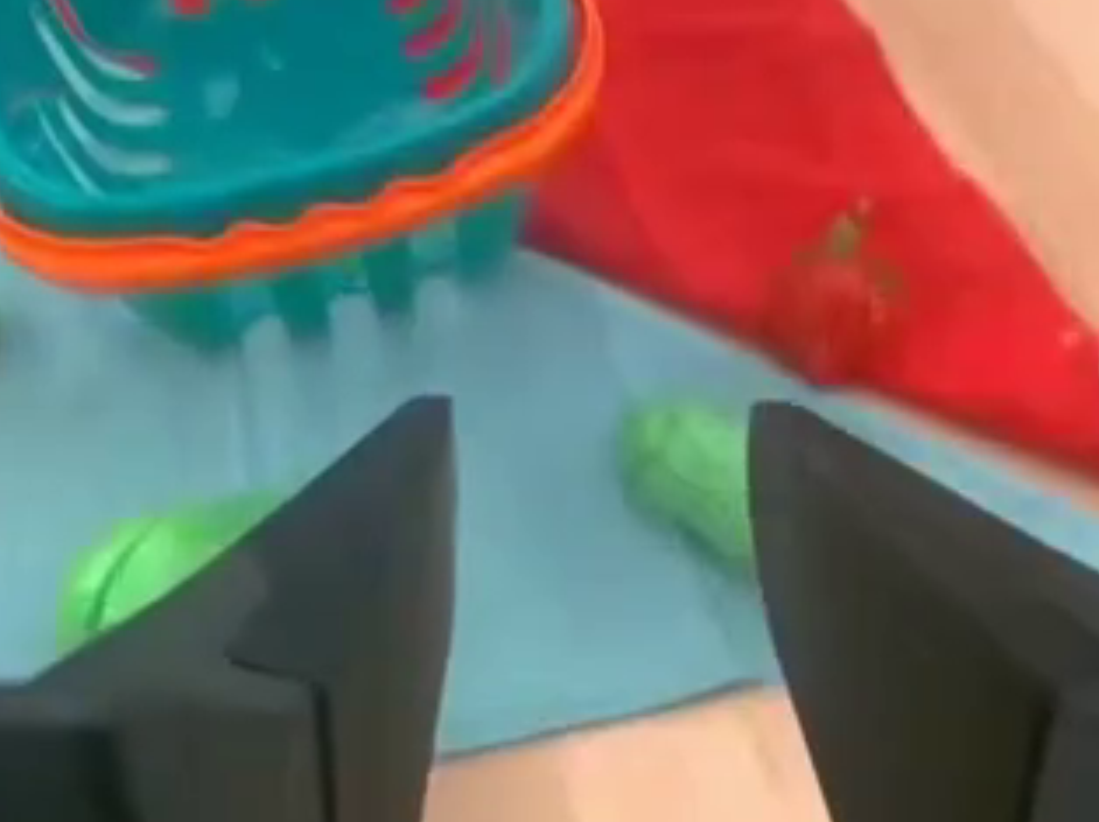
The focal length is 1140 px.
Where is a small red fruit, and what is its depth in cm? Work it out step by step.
Location: (834, 295)
Edge pixels: (794, 268), (887, 324)
Apparent span = sqrt((887 - 794)^2 + (324 - 268)^2) = 109 px
Physical span: about 3.1 cm
Depth = focal length * physical span / apparent span = 1140 * 3.1 / 109 = 32.4 cm
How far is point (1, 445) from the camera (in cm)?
33.7
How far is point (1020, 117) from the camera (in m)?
0.393
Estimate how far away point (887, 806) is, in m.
0.079
